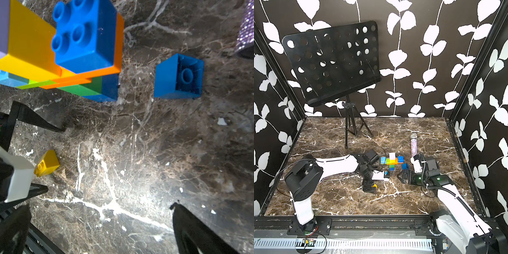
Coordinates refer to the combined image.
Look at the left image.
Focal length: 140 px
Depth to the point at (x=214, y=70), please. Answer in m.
0.156
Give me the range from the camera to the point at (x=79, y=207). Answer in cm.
21.5
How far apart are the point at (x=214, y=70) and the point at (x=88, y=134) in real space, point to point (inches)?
6.4
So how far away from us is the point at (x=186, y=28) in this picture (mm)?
167
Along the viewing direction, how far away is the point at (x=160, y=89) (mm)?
156
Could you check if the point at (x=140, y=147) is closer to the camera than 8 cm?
No.
